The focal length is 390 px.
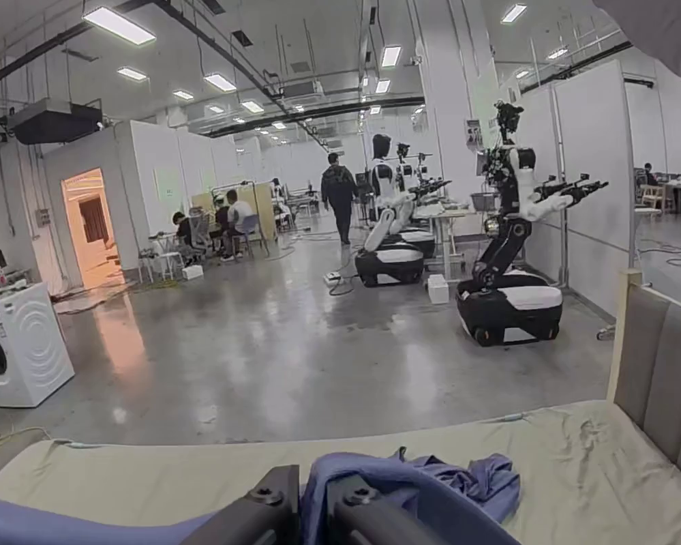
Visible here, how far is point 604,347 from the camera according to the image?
2.124 metres

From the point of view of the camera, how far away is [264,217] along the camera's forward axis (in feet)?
23.663

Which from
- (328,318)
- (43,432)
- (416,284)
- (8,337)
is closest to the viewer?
(43,432)

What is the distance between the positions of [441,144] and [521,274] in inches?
146.35

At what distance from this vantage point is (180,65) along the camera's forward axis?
23.441 feet

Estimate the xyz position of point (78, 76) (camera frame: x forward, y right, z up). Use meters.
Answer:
(6.419, -5.465, 4.388)

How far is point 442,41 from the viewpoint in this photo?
5331 millimetres

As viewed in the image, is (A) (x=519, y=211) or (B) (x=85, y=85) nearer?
(A) (x=519, y=211)

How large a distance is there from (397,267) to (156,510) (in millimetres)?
3464

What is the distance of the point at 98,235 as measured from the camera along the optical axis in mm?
6900

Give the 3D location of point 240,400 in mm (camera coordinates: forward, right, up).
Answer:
(2148, -584, -752)

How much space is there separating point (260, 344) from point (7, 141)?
7076mm

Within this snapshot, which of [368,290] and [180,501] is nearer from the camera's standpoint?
[180,501]

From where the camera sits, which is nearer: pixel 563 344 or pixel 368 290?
pixel 563 344

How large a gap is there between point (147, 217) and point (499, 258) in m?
6.415

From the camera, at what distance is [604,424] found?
841 millimetres

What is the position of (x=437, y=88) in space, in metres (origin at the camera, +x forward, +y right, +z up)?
(5.551, 1.526, 2.868)

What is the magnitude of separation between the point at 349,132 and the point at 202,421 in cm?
699.2

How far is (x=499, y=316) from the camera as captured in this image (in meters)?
2.309

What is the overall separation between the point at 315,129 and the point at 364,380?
21.603 feet

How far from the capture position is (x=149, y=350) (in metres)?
3.148

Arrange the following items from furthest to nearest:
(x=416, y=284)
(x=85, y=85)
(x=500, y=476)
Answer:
(x=85, y=85) > (x=416, y=284) > (x=500, y=476)

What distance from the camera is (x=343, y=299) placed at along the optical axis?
3.853 meters
